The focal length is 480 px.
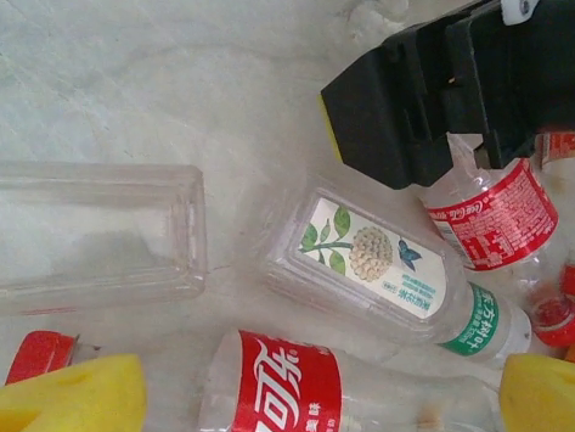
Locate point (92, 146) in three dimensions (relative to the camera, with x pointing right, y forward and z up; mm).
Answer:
(-93, 233, 33)

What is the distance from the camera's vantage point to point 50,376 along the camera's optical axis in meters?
0.083

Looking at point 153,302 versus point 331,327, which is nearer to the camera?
point 153,302

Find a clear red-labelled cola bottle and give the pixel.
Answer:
[289, 416]

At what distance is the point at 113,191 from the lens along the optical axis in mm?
234

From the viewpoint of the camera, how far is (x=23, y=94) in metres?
0.225

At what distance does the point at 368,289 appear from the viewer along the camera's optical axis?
209mm

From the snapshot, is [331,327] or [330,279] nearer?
[330,279]

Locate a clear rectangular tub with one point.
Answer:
(71, 234)

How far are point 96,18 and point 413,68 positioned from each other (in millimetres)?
160

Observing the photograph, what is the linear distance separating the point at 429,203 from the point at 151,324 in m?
0.158

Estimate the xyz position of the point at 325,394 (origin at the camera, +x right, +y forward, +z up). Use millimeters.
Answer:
(16, 199, -74)

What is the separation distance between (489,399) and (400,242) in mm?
143

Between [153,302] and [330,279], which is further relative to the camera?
[153,302]

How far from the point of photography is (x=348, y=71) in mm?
191

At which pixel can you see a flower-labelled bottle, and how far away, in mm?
(375,264), 210 mm

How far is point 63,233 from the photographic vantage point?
226 mm

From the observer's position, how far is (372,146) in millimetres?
200

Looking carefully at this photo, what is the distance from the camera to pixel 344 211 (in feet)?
0.683

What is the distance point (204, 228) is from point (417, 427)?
0.161 metres
